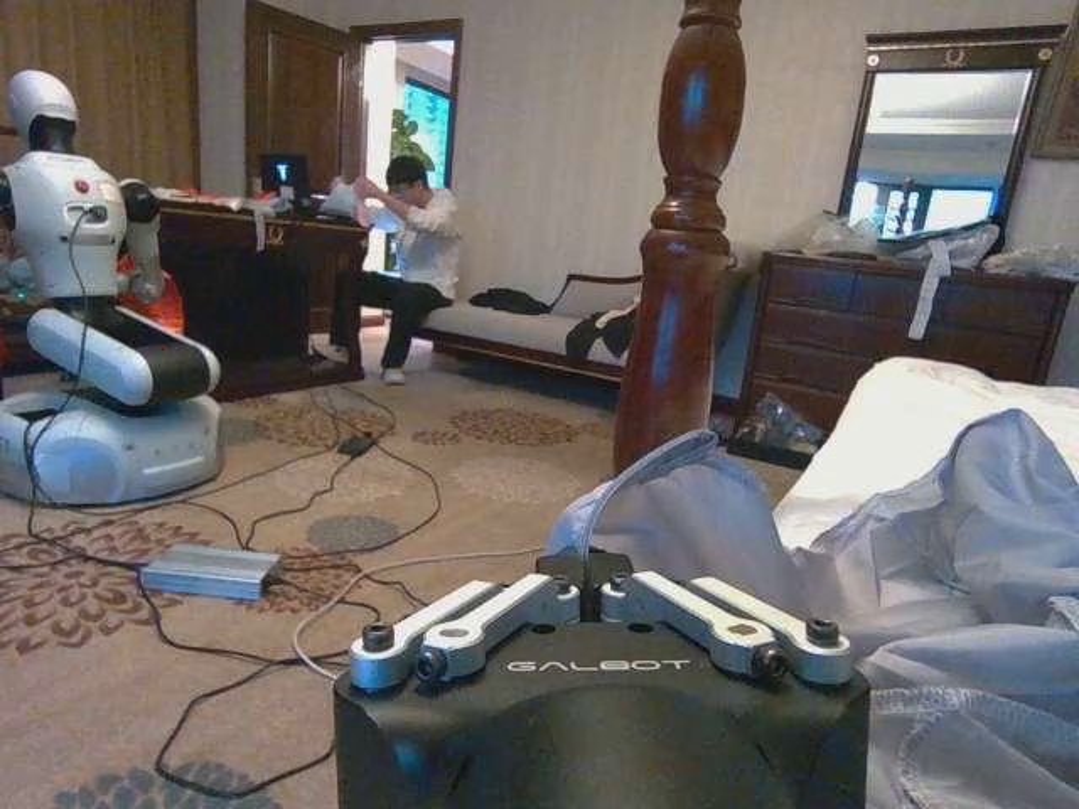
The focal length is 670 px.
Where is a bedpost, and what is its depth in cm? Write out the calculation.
Pixel: (665, 400)
Edges: (650, 232), (727, 242)
Apparent span = √((727 - 650)² + (242 - 232)²) = 78 px
Real span ≈ 7.9 cm
Distance from the camera = focal length × real span / apparent span = 670 × 7.9 / 78 = 67.9 cm
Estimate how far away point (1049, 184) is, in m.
2.859
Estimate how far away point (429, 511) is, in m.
1.983
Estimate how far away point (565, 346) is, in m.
3.272
